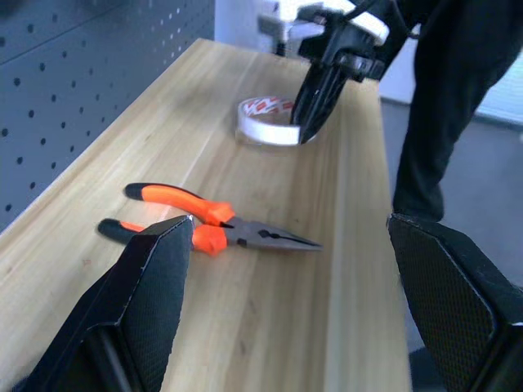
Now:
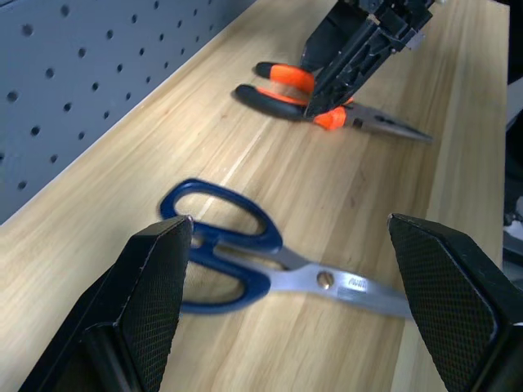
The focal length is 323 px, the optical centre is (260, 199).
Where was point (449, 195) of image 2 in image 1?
[347, 310]
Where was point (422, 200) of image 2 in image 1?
[320, 324]
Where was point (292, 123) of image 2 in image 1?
hidden
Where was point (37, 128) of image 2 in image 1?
out of view
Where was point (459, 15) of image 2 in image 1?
hidden
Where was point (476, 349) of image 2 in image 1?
on the gripper
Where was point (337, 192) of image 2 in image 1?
[224, 339]
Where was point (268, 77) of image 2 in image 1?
[141, 198]
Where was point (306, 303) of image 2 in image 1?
out of view
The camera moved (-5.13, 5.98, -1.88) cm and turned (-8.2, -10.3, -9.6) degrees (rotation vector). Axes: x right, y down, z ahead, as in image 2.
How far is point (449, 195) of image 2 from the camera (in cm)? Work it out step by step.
In image 1: (347, 310)
Lens distortion: small
With the camera's turn undone = (347, 310) rotated by (8.2, 10.3, 9.6) degrees = (391, 283)
Shift in y = 283 - 195 = 88 px
Pixels from centre = 283 - 199 = 84 px
Depth = (focal length * move down - pixels from centre * move ahead) / shift = (323 * 5.98 - 84 * (-1.88)) / 88 = (1931.54 - (-157.92)) / 88 = 2089.46 / 88 = 23.7 cm
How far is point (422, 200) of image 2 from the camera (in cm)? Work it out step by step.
In image 1: (320, 324)
Lens distortion: small
With the camera's turn undone = (320, 324) rotated by (8.2, 10.3, 9.6) degrees = (360, 291)
Shift in y = 291 - 200 = 91 px
Pixels from centre = 291 - 199 = 92 px
Depth = (focal length * move down - pixels from centre * move ahead) / shift = (323 * 5.98 - 92 * (-1.88)) / 91 = (1931.54 - (-172.96)) / 91 = 2104.5 / 91 = 23.1 cm
